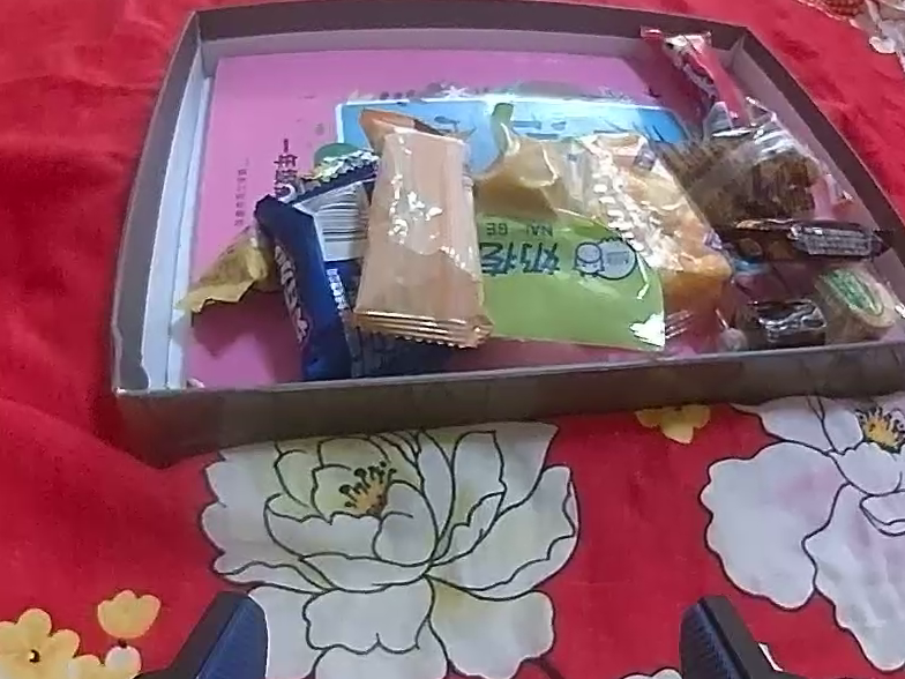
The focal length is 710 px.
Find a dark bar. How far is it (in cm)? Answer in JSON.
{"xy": [807, 239], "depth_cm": 23.4}
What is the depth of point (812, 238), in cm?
23.6
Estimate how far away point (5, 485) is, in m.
0.168
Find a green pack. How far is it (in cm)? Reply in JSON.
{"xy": [570, 285], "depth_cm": 20.6}
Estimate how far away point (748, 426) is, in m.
0.232
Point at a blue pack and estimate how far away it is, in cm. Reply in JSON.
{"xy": [311, 285], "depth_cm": 19.7}
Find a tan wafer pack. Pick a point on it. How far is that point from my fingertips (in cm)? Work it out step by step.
Where the fingertips would meet: at (478, 603), depth ≈ 13.1 cm
Tan wafer pack: at (420, 239), depth ≈ 19.0 cm
Ahead = object depth - fingertip depth = 19.0 - 13.1 = 5.9 cm
Right of the fingertips ≈ -1.6 cm
Down from the fingertips ≈ -8.3 cm
Distance = √(ahead² + right² + down²) = √(5.9² + (-1.6)² + (-8.3)²) = 10.3 cm
